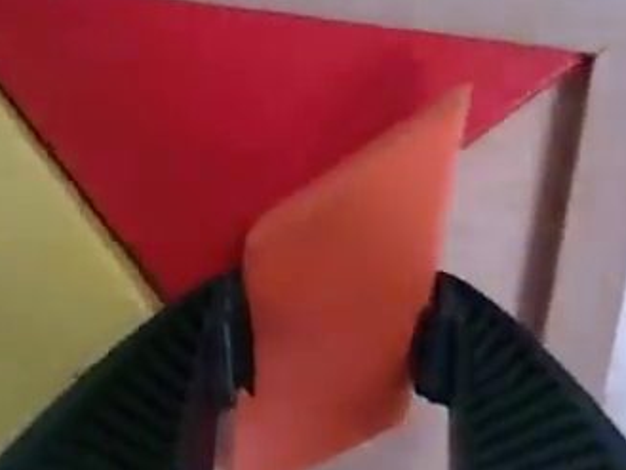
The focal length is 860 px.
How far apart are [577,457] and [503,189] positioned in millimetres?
52

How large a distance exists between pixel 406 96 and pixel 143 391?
61mm

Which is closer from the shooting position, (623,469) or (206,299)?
(623,469)

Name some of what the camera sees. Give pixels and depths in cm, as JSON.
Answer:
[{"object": "red triangle", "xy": [221, 88], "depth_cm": 14.1}]

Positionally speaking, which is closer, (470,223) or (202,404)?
(202,404)

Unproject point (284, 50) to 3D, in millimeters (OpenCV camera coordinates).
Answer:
(-5, -30, 137)

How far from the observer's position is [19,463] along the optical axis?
94 mm

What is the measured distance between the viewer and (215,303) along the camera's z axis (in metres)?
0.12

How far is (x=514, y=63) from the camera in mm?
131

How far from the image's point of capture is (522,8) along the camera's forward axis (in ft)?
0.43

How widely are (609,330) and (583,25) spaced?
0.158 ft

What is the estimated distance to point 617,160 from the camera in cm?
13.3

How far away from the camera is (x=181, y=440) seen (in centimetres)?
9.8

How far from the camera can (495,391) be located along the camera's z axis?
104 millimetres

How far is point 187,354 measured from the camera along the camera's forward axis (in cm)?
11.2

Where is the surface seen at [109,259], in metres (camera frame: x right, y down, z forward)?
(-0.035, 0.004, 0.151)

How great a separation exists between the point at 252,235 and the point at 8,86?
5.3cm
